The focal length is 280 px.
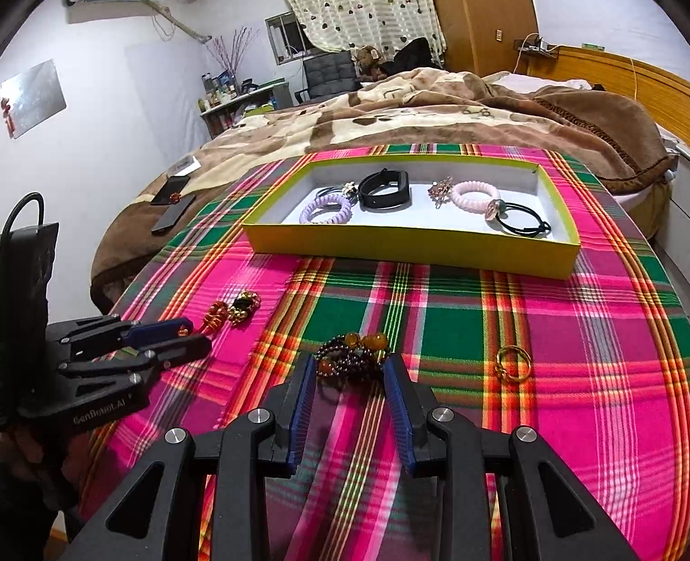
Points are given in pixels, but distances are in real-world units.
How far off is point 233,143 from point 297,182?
2.749 feet

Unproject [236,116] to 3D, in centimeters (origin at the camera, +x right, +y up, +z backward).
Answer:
(-99.2, 149.9, -211.4)

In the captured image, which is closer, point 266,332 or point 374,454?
point 374,454

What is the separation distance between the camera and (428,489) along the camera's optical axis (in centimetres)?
9.7

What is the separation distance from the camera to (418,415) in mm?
76

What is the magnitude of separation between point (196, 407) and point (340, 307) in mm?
121

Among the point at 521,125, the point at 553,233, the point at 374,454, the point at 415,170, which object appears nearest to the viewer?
the point at 374,454

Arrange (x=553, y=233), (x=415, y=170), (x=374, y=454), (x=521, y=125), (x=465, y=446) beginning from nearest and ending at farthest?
(x=465, y=446), (x=374, y=454), (x=553, y=233), (x=415, y=170), (x=521, y=125)

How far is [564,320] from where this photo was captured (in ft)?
0.459

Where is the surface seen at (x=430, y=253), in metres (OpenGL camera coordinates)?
(0.061, 0.020, -0.195)

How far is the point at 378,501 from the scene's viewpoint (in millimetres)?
98

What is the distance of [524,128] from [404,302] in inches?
29.45

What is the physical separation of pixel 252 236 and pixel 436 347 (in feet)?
0.616

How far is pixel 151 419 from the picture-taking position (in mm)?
149

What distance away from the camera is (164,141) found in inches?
62.42

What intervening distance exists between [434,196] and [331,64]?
2.488 metres

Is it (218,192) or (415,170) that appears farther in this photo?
(218,192)

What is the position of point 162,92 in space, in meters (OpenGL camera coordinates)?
(-1.414, 1.479, -1.465)

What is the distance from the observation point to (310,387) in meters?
0.102

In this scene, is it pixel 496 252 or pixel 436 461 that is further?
pixel 496 252

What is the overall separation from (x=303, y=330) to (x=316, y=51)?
277.6 centimetres

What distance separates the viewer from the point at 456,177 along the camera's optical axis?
0.282 metres

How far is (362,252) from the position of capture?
0.219 m
